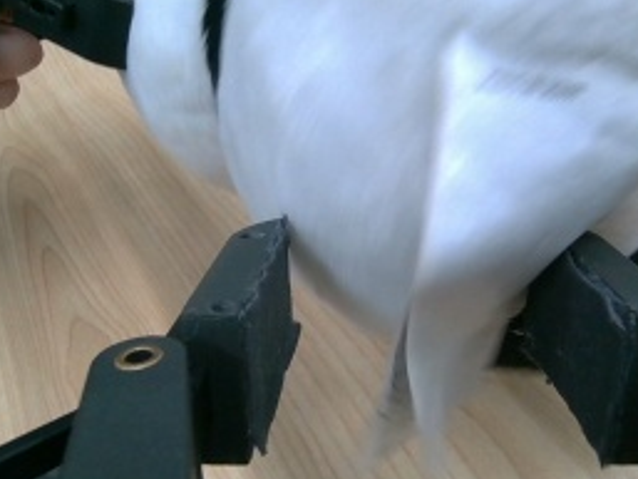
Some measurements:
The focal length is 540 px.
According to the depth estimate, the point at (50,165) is thirty-six centimetres from the camera.
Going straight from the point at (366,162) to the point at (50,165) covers thirty-one centimetres.
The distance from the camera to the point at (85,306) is twenty-eight centimetres.
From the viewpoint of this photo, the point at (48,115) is forty centimetres away.
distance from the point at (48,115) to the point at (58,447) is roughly thirty-nine centimetres
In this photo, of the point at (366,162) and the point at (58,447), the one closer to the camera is the point at (58,447).
